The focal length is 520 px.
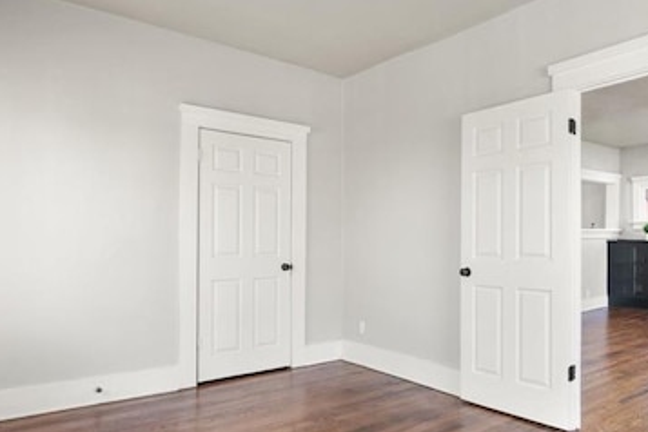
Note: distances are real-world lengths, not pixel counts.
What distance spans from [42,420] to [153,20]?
2.88 m

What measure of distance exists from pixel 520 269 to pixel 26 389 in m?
3.35

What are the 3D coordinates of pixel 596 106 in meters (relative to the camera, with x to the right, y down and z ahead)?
(3.21, -1.29, 5.72)

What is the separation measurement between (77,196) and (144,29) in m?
1.36

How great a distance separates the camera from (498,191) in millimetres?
3468

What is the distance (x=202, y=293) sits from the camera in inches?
175

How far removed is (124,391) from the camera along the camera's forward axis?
408 centimetres

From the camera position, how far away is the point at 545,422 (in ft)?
10.2

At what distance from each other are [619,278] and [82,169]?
7.79m

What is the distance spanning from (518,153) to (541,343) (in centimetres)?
125

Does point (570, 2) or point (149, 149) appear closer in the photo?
point (570, 2)

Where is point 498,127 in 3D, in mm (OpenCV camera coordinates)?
(1216, -612, 3470)

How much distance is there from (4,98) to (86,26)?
750mm

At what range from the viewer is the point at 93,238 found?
4.02m

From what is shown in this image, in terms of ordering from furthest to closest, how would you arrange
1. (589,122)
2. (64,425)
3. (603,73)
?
(589,122), (64,425), (603,73)

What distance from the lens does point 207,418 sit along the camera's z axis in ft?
11.8

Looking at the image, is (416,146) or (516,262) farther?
(416,146)

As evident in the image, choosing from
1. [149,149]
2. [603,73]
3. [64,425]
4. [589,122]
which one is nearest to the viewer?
[603,73]

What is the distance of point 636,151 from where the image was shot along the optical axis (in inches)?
324

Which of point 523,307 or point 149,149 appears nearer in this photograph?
point 523,307

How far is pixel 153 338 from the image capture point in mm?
4219

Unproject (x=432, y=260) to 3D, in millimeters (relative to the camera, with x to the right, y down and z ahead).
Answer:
(908, 363, 4194)

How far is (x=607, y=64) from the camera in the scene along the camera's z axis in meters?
2.87
